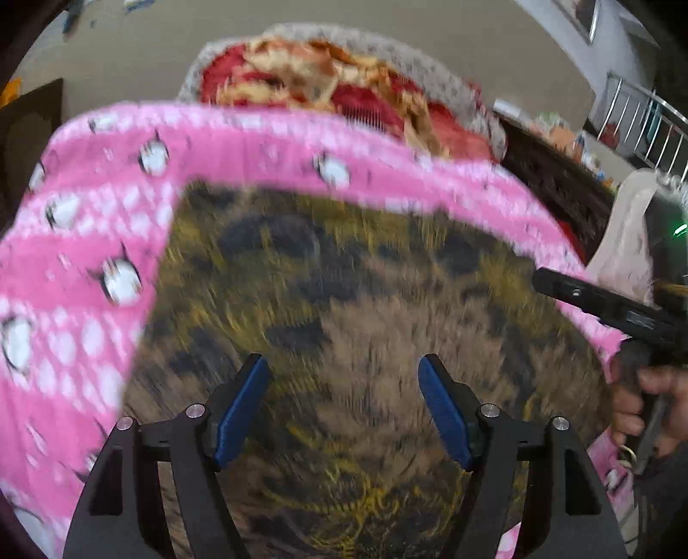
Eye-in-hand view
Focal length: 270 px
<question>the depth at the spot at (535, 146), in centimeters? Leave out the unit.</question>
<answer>90.4</answer>
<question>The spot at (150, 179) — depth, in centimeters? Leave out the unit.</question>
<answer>17.8</answer>
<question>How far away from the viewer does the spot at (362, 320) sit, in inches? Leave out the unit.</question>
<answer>6.4</answer>
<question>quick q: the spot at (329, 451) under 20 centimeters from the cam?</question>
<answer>yes</answer>
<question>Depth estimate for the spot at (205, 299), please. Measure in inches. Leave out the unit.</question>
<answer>5.3</answer>
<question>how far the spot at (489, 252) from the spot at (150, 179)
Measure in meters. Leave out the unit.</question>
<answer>0.358</answer>
